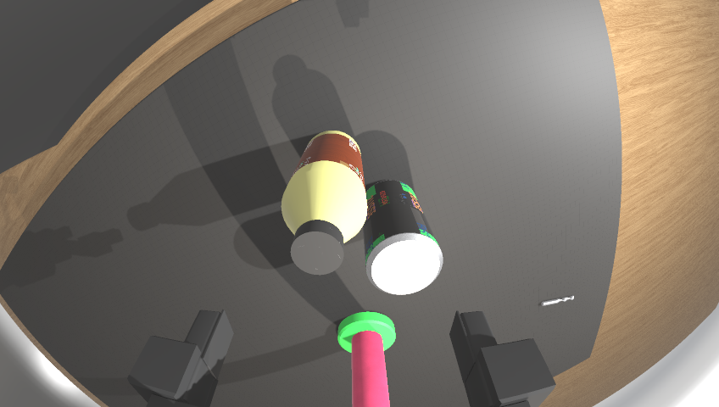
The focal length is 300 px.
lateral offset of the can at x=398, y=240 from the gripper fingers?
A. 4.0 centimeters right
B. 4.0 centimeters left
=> A
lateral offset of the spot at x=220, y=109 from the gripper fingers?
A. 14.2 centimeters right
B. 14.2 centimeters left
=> B
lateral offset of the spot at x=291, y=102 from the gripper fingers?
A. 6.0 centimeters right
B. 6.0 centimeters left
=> B
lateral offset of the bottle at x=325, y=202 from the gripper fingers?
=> 1.2 centimeters left.
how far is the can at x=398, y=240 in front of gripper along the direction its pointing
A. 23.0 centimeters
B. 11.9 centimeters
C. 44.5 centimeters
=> B
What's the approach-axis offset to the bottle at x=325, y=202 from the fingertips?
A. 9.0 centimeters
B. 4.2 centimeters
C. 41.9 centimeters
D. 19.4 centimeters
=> A
